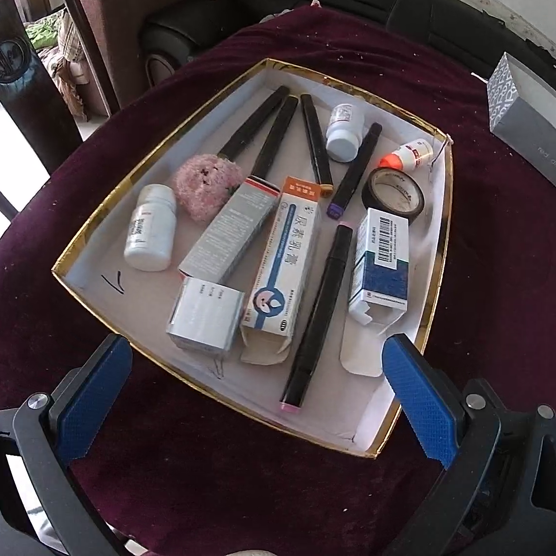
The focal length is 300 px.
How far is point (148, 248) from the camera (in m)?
0.19
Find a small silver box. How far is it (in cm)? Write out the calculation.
Pixel: (206, 320)
Opposite edges: (174, 307), (237, 327)
Size in pixels = sqrt((237 - 174)^2 + (327 - 307)^2) = 66 px
True size ≈ 3.5 cm
Distance from the camera = focal length * true size / size in pixels = 300 * 3.5 / 66 = 15.9 cm
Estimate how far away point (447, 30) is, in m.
0.82
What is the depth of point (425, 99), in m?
0.35
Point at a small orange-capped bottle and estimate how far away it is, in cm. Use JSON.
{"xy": [408, 153], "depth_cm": 25.5}
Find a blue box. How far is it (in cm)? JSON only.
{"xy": [382, 264], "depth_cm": 18.6}
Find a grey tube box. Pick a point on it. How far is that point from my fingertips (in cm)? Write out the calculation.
Where the fingertips would meet: pixel (252, 333), depth ≈ 13.1 cm
Grey tube box: pixel (232, 228), depth ≈ 20.0 cm
Forward = object depth - fingertip depth = 20.0 - 13.1 = 6.9 cm
Right of the fingertips ≈ -1.3 cm
Down from the fingertips ≈ -5.3 cm
Straight-line distance = sqrt(forward^2 + right^2 + down^2) = sqrt(6.9^2 + (-1.3)^2 + (-5.3)^2) = 8.8 cm
